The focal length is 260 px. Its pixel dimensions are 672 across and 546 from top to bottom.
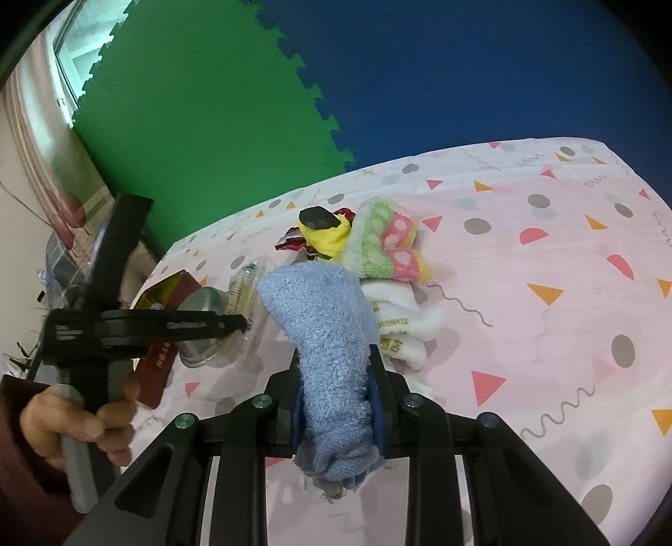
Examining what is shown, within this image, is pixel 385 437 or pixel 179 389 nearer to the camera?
pixel 385 437

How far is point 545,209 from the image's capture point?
0.218m

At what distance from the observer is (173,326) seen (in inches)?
4.94

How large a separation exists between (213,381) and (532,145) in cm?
60.4

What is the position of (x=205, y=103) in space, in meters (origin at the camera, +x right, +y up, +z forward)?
(-0.286, 0.403, 0.416)

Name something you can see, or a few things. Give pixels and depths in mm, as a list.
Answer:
- blue towel [328,328]: 105 mm

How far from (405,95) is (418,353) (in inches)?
16.81

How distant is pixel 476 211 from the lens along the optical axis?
266mm

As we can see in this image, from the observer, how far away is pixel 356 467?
8.1 centimetres

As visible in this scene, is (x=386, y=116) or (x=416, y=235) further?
(x=386, y=116)

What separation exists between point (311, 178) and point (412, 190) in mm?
255

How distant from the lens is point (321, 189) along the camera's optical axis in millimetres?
478

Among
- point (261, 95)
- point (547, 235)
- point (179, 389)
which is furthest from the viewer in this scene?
point (261, 95)

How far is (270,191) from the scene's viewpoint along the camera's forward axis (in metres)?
0.563

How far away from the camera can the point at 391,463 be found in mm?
139

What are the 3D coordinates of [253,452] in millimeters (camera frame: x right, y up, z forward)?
(-21, -44, 55)

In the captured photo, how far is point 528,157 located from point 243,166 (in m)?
0.579

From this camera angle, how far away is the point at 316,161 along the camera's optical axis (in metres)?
0.494
